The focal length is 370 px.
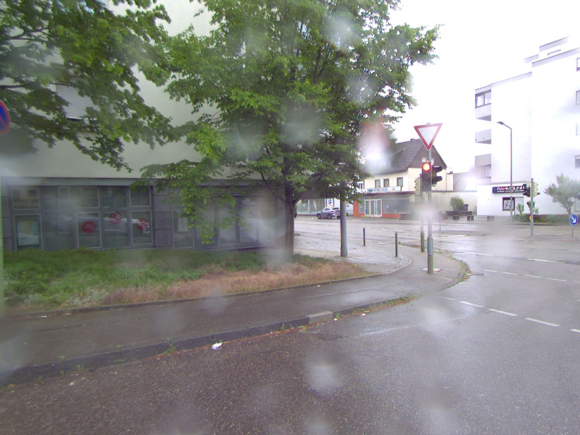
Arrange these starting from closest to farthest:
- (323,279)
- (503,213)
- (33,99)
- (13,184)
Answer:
1. (33,99)
2. (323,279)
3. (13,184)
4. (503,213)

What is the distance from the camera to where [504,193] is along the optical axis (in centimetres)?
3743

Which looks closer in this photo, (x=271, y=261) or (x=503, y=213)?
(x=271, y=261)

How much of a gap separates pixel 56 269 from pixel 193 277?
265cm

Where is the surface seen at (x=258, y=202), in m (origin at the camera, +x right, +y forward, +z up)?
(-1.07, 13.33, 0.51)

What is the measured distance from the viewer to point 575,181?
29581mm

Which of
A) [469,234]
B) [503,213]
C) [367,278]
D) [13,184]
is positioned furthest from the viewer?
[503,213]

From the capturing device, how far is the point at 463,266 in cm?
1154

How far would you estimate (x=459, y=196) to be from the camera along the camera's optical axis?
50379 millimetres

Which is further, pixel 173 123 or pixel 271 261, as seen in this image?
pixel 173 123

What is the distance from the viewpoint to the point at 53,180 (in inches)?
413

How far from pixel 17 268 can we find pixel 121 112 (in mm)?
3147

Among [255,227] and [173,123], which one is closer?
[173,123]

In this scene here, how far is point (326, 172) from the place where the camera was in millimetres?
9691

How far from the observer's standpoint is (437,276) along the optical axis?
32.1 feet

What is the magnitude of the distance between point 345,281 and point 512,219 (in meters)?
28.6

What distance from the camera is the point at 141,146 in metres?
11.4

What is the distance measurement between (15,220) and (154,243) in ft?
11.0

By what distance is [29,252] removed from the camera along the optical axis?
8.72 meters

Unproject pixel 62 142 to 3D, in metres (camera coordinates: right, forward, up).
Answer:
(-6.01, 10.49, 1.91)

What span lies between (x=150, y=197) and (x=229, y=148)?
4482 millimetres

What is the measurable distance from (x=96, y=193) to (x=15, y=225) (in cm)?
201

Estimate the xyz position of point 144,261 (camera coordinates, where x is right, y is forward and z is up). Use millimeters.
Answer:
(-3074, 8216, -897)
